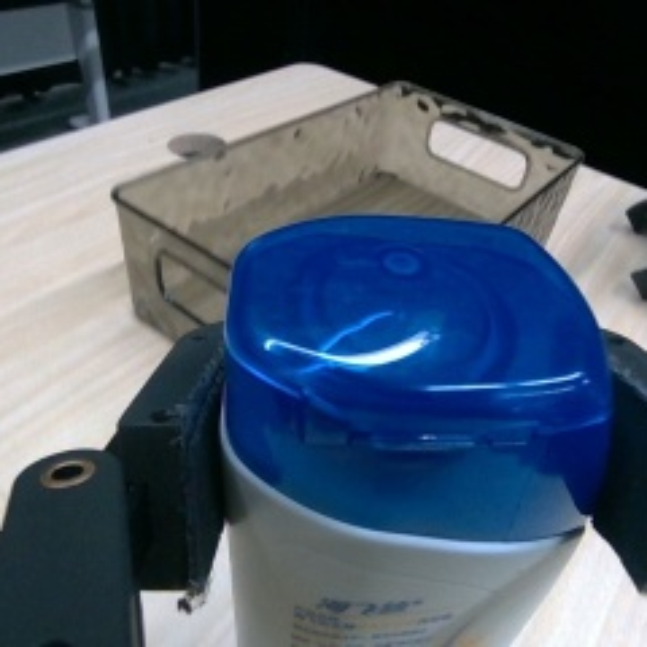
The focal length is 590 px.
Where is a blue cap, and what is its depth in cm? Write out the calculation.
Position in the image: (416, 370)
Endpoints: (226, 361), (610, 391)
Size in pixels = √((610 − 226)² + (391 − 361)²) = 385 px
Real size ≈ 4.9 cm
Depth = focal length × real size ÷ size in pixels = 590 × 4.9 ÷ 385 = 7.5 cm
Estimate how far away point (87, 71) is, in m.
1.669
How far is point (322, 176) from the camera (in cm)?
42.4
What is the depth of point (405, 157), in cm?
46.5
